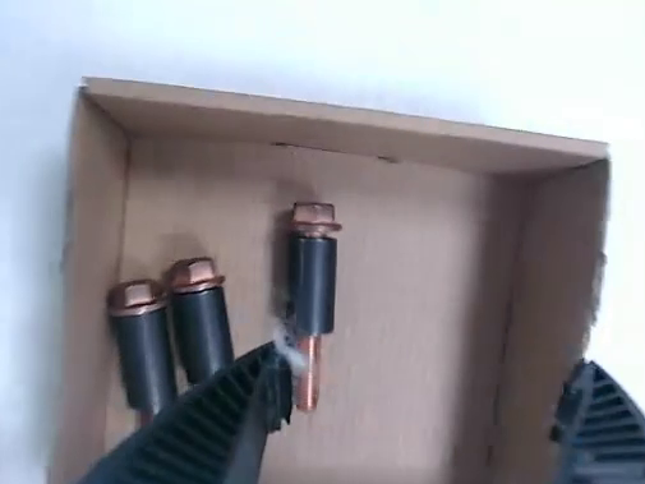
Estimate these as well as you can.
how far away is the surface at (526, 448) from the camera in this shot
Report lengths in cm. 19.9 centimeters.
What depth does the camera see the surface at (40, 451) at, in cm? 20.6 centimeters.
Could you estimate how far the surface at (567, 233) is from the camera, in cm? 18.9 centimeters.
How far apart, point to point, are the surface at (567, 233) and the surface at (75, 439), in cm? 17.1 centimeters.
